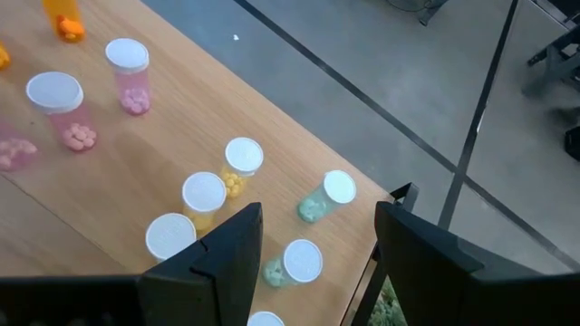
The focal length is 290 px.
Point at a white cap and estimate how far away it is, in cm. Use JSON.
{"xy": [55, 94], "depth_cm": 17.5}
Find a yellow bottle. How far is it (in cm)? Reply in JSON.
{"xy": [6, 62], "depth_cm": 23.0}
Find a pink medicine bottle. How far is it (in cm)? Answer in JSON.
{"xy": [125, 51], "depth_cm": 20.3}
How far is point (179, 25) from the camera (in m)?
1.61
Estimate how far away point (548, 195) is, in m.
2.14
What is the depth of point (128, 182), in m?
0.23
